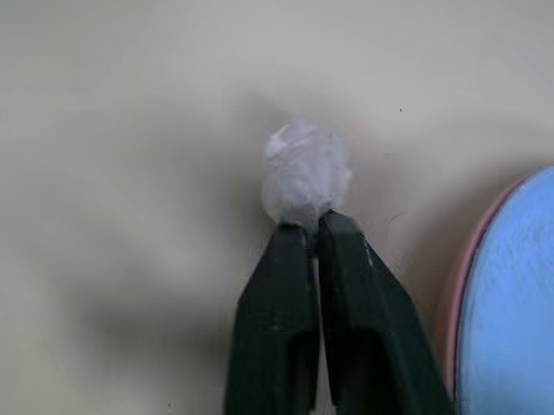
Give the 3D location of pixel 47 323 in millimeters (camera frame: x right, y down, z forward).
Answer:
(-54, 28, 81)

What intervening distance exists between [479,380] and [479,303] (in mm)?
21

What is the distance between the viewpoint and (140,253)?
0.308ft

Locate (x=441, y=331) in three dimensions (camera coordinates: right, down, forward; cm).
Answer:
(4.7, 3.5, 9.5)

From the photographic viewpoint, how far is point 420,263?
107 millimetres

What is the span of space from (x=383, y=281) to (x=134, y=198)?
0.073m

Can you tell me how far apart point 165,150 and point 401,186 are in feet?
0.268

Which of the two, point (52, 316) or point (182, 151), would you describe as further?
point (182, 151)

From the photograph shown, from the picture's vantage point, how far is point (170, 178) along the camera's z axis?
10.5cm

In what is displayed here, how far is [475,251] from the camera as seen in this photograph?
11.0 cm

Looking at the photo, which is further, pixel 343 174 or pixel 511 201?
pixel 511 201

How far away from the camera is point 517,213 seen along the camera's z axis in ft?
0.391

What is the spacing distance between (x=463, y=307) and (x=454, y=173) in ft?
0.184

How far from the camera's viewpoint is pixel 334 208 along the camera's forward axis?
0.308 ft

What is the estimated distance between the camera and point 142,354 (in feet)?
0.270

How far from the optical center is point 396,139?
133 millimetres

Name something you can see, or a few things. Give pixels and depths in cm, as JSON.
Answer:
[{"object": "small white wad", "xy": [304, 171], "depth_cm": 8.9}]
